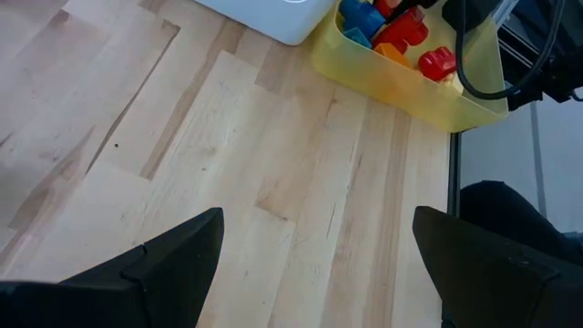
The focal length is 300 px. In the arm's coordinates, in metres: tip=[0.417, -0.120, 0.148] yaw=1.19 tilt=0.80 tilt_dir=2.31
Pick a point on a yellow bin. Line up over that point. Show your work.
Yellow bin: at (411, 77)
Spot straight below the gripper: (229, 249)
Offset right in the image: about 0.178 m
Offset up in the image: about 0.185 m
Image right, in the arm's axes = (cos(yaw), sin(yaw)) = (cos(1.19), sin(1.19)) = (0.372, 0.928)
Image up, in the arm's axes = (-sin(yaw), cos(yaw)) = (-0.928, 0.372)
Move = offset right * image right + offset up * image up = 0.178 * (0.372, 0.928) + 0.185 * (-0.928, 0.372) = (-0.105, 0.234) m
Goal = tip + move = (0.417, -0.120) + (-0.105, 0.234) = (0.312, 0.114) m
Length of the move = sqrt((-0.105)^2 + 0.234^2) = 0.256 m
Lined up to begin with (within 0.02 m)? 0.256 >= 0.02, so no
